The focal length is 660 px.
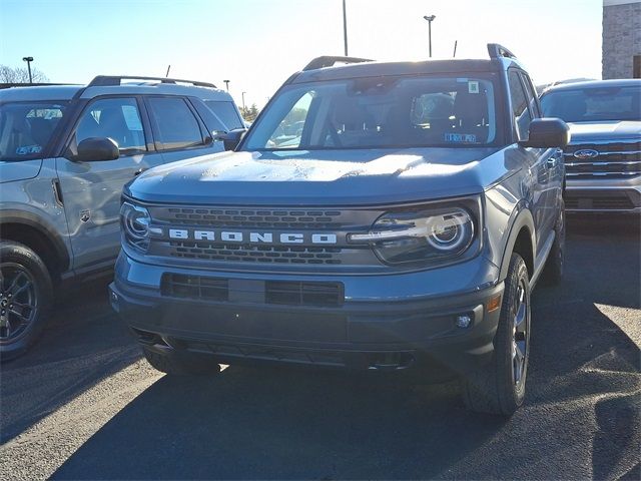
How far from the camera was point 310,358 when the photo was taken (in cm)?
296

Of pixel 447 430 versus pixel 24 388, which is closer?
pixel 447 430

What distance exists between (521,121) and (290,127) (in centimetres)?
157

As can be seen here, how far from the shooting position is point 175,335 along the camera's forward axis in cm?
312

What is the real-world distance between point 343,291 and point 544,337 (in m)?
2.40

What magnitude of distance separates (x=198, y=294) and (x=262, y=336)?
0.39 meters

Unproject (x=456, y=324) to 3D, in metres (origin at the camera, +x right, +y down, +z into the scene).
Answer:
(0.57, 0.35, 2.79)

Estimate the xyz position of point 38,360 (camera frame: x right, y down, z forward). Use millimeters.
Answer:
(-1960, 832, 4582)

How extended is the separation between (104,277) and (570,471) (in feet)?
14.5

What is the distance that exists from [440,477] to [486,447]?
36cm

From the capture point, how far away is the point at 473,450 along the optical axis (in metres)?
3.12

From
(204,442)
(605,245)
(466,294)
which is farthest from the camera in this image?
(605,245)

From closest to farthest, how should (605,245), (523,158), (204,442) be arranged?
(204,442), (523,158), (605,245)

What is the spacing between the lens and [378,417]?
3.50 m

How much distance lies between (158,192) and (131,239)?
328 mm

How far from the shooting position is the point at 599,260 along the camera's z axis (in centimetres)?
697

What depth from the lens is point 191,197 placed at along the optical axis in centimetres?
312

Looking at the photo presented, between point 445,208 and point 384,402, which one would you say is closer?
point 445,208

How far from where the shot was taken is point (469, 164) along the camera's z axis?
3127 mm

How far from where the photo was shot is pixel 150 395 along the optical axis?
154 inches

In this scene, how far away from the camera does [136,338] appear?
339cm

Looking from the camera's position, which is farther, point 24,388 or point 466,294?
point 24,388

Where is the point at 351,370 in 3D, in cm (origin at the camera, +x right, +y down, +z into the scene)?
(14, 58, 294)
